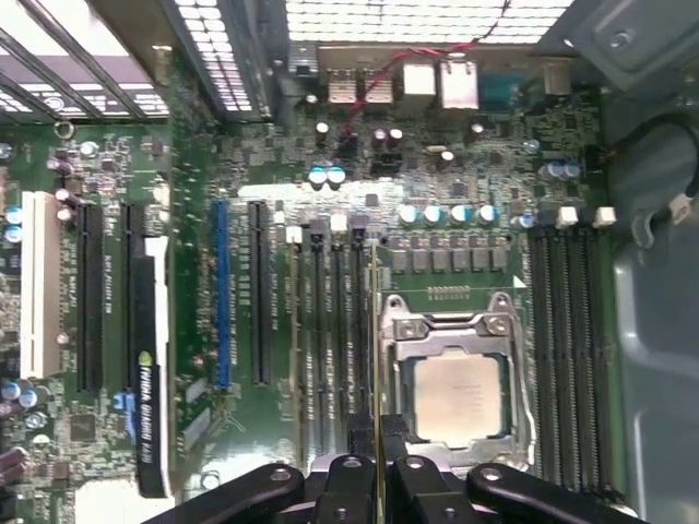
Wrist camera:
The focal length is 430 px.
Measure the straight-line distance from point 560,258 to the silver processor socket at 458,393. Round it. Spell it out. Nine centimetres.
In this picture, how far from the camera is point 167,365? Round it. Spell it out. Fourteen centimetres.
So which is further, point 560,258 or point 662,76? Point 560,258.
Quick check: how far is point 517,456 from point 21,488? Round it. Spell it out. Twenty-four centimetres.
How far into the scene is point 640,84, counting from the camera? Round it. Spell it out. Eighteen centimetres.
